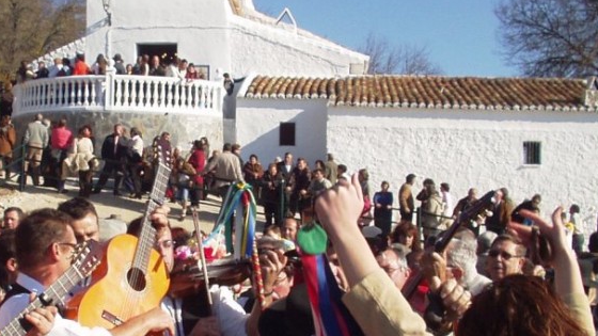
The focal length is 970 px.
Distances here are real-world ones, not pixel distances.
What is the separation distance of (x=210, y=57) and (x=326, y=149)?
7100 millimetres

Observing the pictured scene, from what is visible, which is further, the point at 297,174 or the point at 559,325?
the point at 297,174

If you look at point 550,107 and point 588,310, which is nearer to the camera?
point 588,310

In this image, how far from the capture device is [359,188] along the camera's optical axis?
9.04 feet

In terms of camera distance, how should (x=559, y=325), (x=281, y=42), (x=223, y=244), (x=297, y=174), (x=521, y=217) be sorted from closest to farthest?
1. (x=559, y=325)
2. (x=521, y=217)
3. (x=223, y=244)
4. (x=297, y=174)
5. (x=281, y=42)

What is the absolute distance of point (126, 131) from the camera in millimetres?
26423

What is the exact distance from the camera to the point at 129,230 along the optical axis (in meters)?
5.22

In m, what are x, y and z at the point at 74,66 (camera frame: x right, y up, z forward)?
(-7.04, 3.18, 30.05)

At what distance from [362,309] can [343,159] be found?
26183 millimetres

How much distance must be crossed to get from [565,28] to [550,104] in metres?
10.3

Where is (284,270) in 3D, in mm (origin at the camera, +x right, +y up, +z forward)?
(-73, -521, 4906)

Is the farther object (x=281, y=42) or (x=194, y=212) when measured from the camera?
(x=281, y=42)

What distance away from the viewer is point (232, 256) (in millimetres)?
5144

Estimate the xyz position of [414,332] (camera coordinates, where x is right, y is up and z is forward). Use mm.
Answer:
(314, -446, 2630)

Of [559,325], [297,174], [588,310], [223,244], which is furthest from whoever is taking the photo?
[297,174]

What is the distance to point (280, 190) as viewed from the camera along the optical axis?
20390mm

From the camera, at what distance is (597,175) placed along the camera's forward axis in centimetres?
2921

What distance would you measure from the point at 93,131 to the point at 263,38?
8011 millimetres

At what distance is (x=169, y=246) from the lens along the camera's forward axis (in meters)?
4.81

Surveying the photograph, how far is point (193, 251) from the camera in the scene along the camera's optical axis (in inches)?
223

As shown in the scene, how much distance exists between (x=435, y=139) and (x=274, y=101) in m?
5.05

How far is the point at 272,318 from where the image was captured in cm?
413

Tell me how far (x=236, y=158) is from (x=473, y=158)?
398 inches
